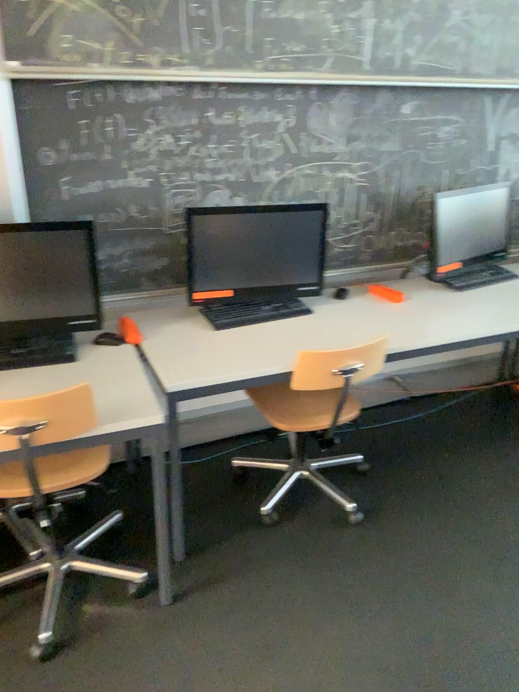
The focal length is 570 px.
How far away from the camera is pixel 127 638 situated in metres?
1.79

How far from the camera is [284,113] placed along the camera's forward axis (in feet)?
7.93

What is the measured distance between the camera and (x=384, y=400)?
3225 millimetres

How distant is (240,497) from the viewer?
244 centimetres

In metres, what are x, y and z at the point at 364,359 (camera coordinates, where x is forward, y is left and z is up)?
(2.02, -0.37, -0.07)

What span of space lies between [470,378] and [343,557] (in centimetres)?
164

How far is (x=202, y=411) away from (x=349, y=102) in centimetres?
163

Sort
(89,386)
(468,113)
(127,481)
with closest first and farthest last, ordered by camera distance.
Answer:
(89,386) → (127,481) → (468,113)

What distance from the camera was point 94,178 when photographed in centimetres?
223

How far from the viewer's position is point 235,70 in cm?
217

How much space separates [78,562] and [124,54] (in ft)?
5.89

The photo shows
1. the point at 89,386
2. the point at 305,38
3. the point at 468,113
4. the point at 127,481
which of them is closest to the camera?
the point at 89,386

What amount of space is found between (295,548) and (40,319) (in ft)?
4.09

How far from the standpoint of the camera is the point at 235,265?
2305 mm

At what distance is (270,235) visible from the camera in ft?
7.58

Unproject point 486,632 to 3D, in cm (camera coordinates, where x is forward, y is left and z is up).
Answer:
(183, -73, -93)

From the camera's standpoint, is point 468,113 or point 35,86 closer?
point 35,86

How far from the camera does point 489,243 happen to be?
9.25 ft

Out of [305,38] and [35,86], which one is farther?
[305,38]

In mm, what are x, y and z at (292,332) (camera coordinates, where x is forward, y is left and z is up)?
(2230, -130, 23)

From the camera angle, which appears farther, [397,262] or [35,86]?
[397,262]

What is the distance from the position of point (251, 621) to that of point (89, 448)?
0.77 meters

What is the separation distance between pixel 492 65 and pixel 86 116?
1.81 meters
